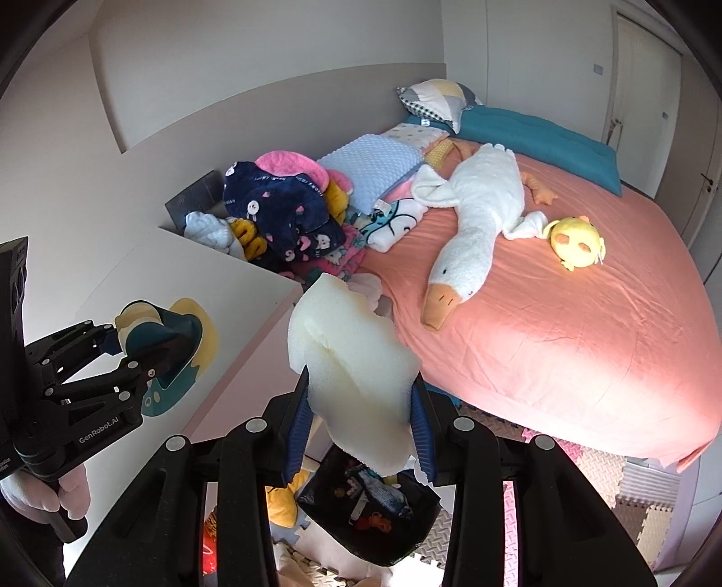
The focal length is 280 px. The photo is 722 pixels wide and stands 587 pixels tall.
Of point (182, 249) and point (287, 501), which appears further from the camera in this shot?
point (287, 501)

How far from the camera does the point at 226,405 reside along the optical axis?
286mm

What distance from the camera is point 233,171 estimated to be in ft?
1.924

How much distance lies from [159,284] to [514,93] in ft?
9.178

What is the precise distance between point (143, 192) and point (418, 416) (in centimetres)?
71.4

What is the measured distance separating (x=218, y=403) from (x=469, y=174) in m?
0.898

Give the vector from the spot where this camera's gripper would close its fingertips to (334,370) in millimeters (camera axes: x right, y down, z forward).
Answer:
(-11, -10, -24)

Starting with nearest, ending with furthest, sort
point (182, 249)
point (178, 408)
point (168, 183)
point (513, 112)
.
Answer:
point (178, 408) → point (182, 249) → point (168, 183) → point (513, 112)

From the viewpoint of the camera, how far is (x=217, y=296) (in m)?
0.348

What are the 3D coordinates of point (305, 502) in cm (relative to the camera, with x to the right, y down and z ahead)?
(-14.6, 53.0, 59.3)

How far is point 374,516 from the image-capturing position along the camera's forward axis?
2.232ft

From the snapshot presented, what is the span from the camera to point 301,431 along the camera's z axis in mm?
82

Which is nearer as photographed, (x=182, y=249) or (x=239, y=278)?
(x=239, y=278)

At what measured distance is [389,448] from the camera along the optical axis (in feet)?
0.330

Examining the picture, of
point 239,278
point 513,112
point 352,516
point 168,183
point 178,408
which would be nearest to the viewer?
point 178,408

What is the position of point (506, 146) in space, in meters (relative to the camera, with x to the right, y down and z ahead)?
(0.836, -0.896, 1.235)

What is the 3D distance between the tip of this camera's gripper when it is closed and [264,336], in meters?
0.223

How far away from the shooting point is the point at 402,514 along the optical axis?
2.197ft

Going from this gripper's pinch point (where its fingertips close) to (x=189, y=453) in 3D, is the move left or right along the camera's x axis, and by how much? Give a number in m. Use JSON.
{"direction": "left", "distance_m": 0.049}

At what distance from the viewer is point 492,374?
697 mm

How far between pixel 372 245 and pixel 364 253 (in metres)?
0.031

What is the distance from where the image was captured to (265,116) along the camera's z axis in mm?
673

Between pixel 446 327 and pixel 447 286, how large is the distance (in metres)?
0.123

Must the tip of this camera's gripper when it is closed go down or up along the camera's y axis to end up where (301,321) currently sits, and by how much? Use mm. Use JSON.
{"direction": "up", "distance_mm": 29}

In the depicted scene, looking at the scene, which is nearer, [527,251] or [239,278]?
[239,278]

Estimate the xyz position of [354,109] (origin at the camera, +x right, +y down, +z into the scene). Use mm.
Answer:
(-24, -857, 1012)

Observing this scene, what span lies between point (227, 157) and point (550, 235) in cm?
103.2
